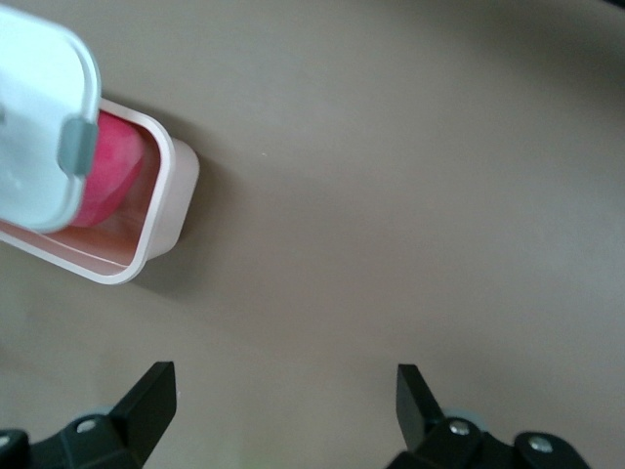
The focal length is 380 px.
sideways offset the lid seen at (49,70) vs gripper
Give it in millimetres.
272 millimetres left

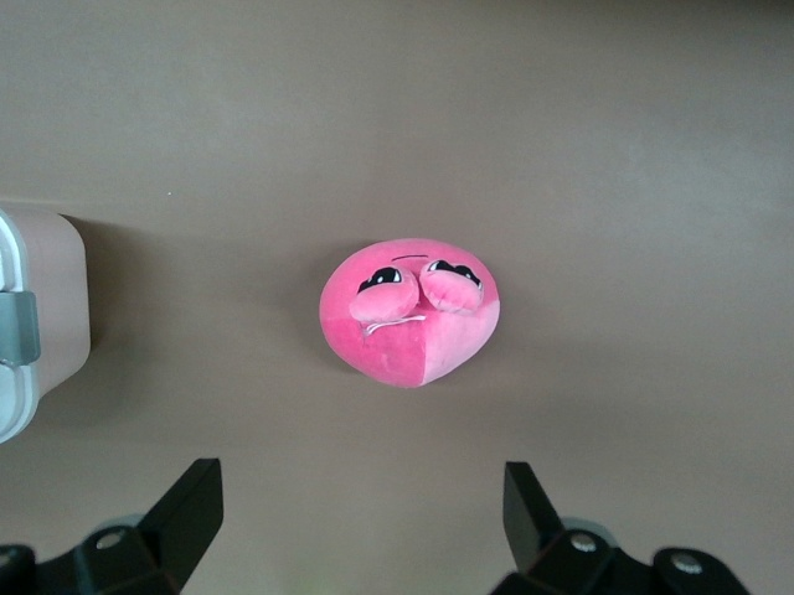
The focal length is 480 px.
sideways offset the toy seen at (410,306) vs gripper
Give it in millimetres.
21 millimetres right

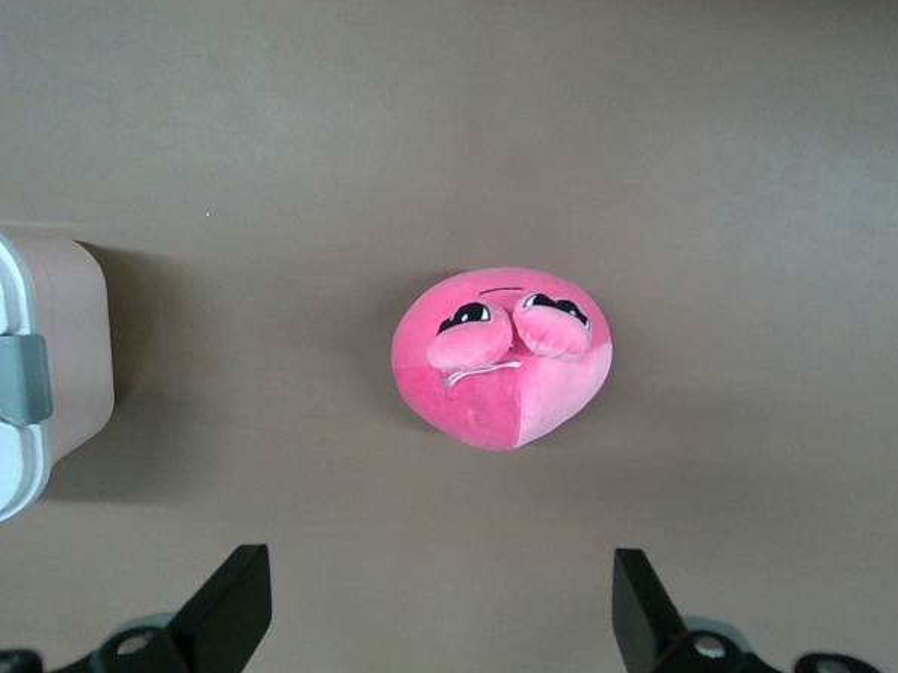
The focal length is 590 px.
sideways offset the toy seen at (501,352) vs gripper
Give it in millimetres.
23 millimetres right

